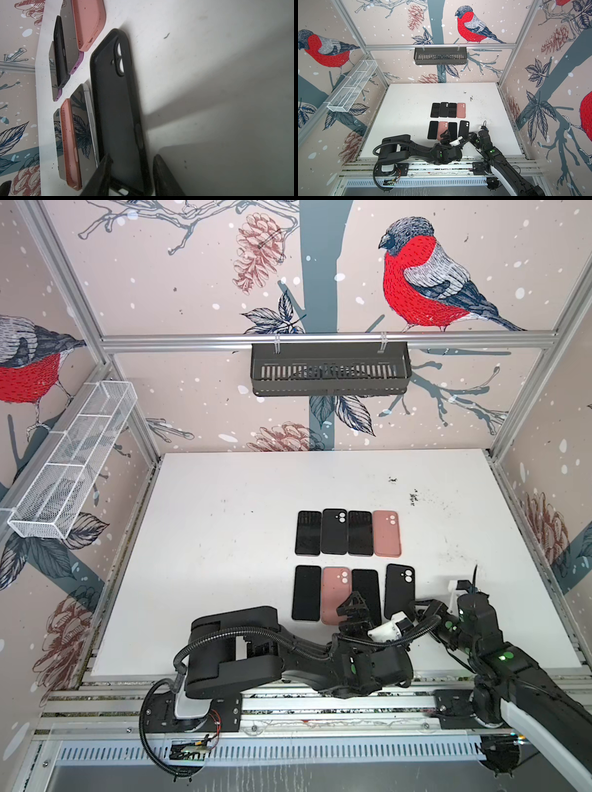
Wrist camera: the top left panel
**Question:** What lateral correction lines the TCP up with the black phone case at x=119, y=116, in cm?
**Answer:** Left 1.2cm.

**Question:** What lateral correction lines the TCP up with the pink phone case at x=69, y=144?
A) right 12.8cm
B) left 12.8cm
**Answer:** B)

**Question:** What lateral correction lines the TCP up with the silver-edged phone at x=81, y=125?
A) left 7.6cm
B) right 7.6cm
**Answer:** A)

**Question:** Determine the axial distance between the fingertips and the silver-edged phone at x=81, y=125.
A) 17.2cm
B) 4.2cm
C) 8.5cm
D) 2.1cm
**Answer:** C)

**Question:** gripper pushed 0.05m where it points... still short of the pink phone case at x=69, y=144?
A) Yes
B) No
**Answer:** A)

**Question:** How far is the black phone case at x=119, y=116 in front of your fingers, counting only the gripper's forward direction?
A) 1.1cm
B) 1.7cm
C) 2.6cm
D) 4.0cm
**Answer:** D)

